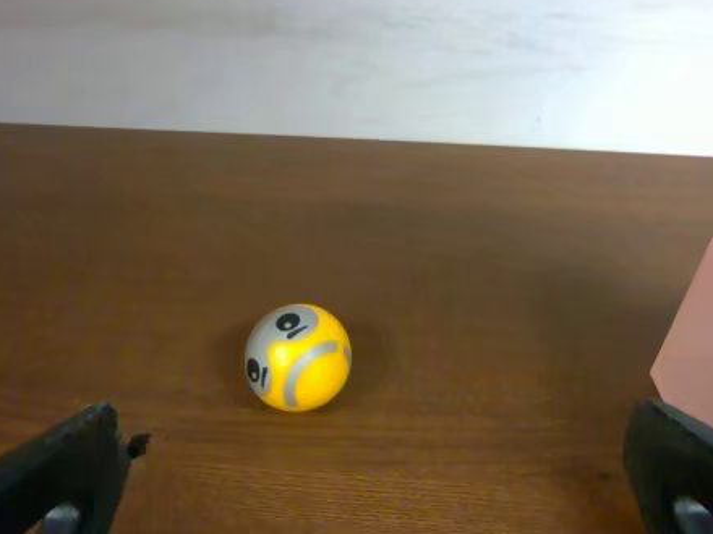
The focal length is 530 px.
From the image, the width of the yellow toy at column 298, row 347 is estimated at 5.7 centimeters.
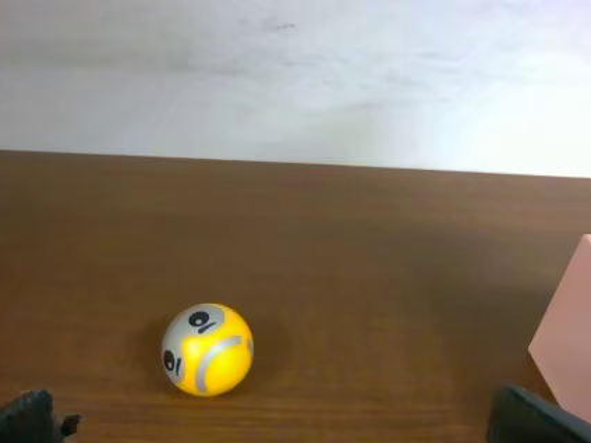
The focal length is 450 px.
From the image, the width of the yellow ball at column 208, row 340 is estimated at 5.6 centimeters.
